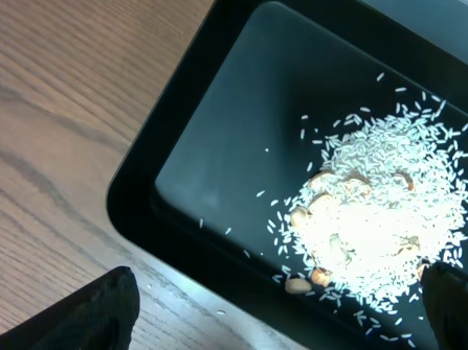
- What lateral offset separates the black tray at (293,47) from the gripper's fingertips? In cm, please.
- Right: 1 centimeter.
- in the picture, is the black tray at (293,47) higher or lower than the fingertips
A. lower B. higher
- B
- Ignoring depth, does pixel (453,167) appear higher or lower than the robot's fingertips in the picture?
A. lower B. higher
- B
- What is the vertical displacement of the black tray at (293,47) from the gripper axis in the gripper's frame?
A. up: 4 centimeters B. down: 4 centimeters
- A
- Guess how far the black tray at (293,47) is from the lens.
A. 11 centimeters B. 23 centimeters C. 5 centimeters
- B
